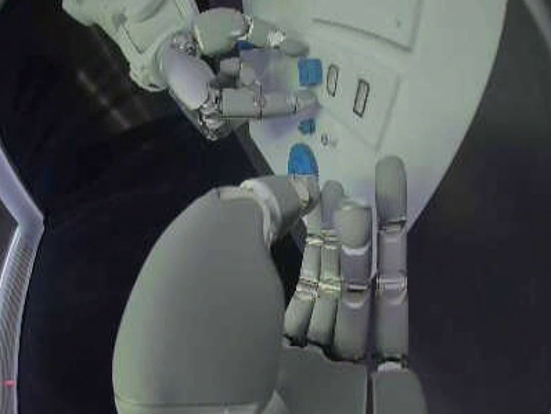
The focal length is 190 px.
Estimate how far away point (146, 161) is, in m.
1.05
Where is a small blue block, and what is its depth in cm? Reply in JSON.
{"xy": [309, 68], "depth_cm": 14.6}
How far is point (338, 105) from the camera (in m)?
0.15
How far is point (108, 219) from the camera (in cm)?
84.8
